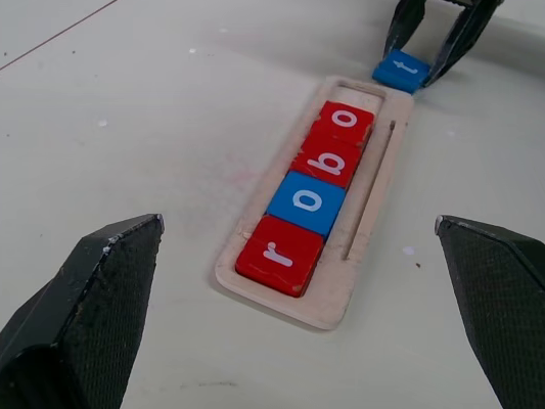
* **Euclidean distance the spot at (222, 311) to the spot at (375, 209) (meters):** 0.093
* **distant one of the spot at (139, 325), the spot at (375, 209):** spot at (375, 209)
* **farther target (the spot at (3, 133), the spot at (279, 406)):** spot at (3, 133)
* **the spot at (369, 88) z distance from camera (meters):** 0.269
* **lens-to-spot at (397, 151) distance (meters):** 0.234
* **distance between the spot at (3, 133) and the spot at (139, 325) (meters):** 0.194
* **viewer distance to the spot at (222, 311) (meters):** 0.169
